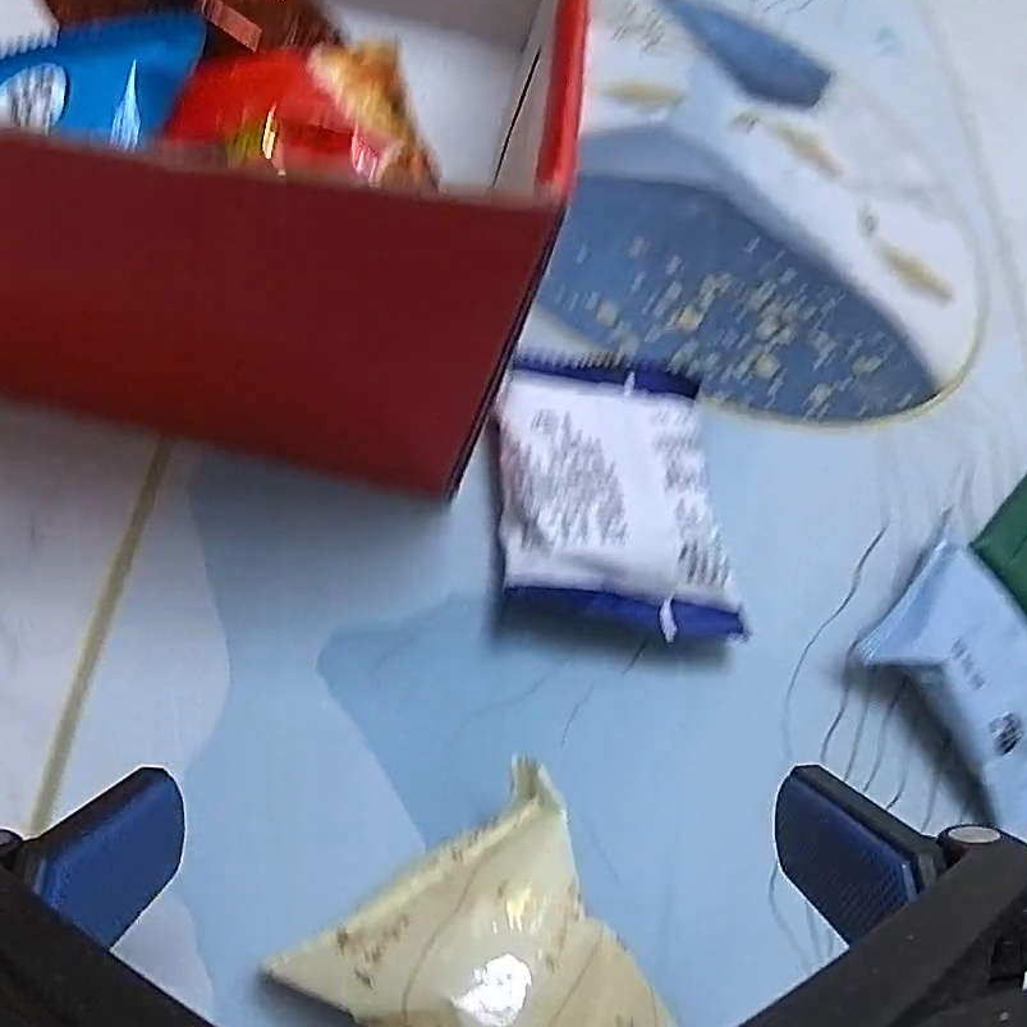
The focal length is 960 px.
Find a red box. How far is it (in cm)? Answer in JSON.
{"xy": [44, 297], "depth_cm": 17.9}
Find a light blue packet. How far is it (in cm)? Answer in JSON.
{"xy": [972, 682], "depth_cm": 23.3}
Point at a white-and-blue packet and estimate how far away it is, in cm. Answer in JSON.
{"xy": [605, 516], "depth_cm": 23.0}
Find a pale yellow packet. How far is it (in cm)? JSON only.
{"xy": [491, 945], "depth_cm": 16.3}
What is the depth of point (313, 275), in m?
0.17
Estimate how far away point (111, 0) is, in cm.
22.4
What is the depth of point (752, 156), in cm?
33.8
